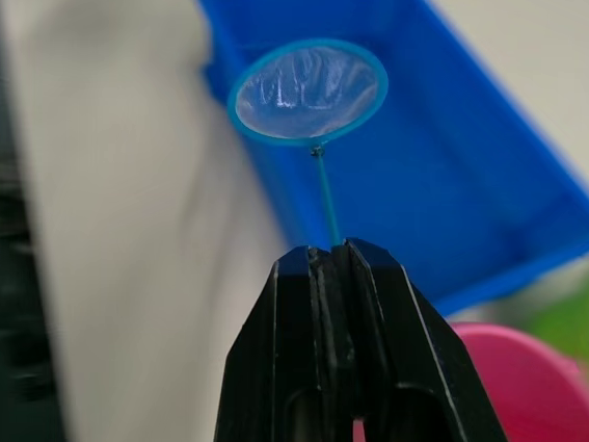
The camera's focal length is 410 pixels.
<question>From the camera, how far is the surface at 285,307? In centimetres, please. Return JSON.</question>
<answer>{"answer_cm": 7}</answer>
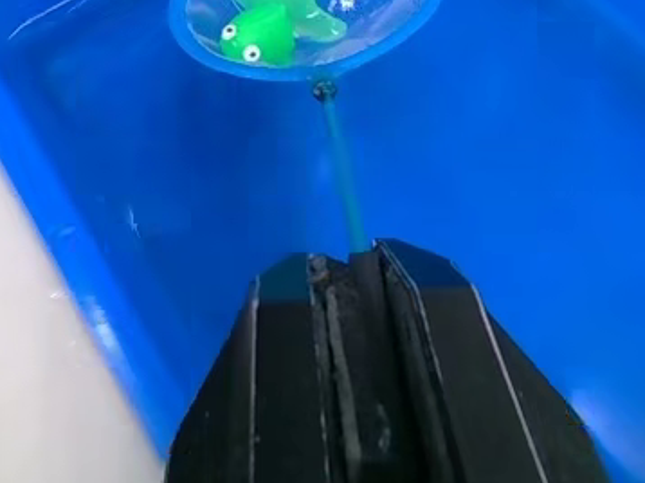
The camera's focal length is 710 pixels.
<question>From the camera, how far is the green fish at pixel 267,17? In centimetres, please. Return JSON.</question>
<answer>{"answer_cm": 19}</answer>
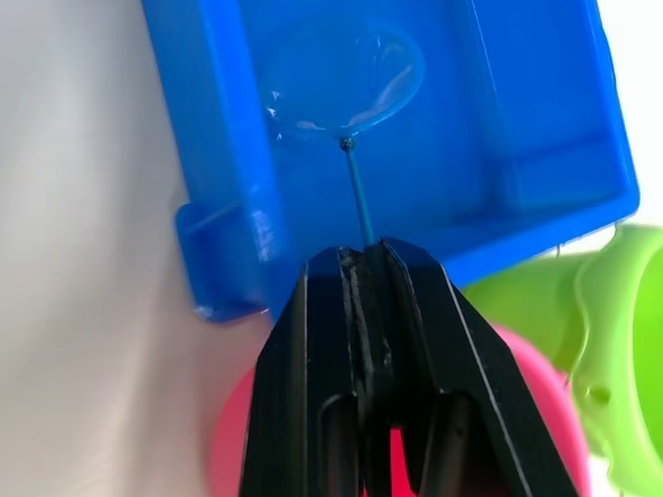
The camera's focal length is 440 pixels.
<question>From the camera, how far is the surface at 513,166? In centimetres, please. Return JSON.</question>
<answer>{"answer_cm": 24}</answer>
